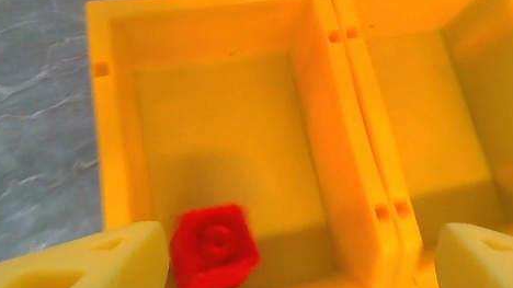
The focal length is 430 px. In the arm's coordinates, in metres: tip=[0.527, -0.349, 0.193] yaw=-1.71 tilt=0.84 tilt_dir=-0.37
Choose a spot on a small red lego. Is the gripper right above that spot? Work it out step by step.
Small red lego: at (215, 254)
Going straight down, the gripper lands at: (241, 244)
Offset right in the picture ≈ -0.012 m
Offset up in the picture ≈ -0.005 m
Picture right, in the arm's axes = (cos(yaw), sin(yaw)) = (cos(-1.71), sin(-1.71)) = (-0.139, -0.990)
Picture up, in the arm's axes = (-sin(yaw), cos(yaw)) = (0.990, -0.139)
Move = offset right * picture right + offset up * picture up = -0.012 * (-0.139, -0.990) + (-0.005) * (0.990, -0.139) = (-0.003, 0.013) m
New position = tip + move = (0.527, -0.349) + (-0.003, 0.013) = (0.524, -0.336) m
Distance to move = sqrt((-0.003)^2 + 0.013^2) = 0.013 m
Lined up (within 0.02 m)? 0.013 < 0.02, so yes
